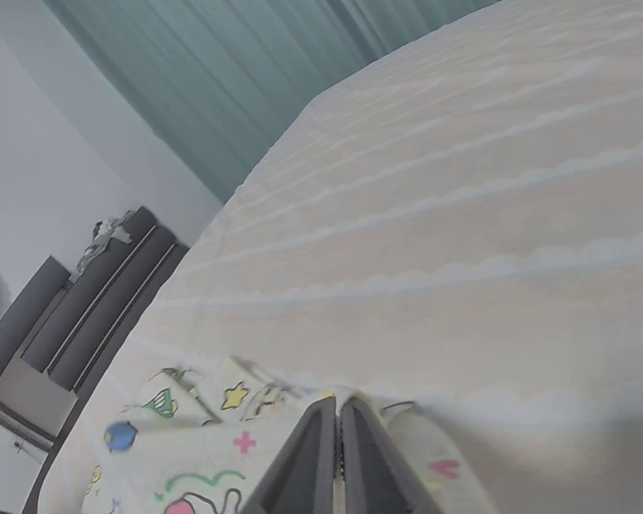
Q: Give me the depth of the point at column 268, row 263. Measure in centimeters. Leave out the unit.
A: 34
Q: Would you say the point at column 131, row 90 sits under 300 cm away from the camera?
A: yes
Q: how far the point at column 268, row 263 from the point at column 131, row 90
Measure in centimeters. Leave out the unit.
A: 220
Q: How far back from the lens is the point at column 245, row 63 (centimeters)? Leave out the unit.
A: 145
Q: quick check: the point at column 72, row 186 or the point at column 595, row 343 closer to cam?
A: point at column 595, row 343
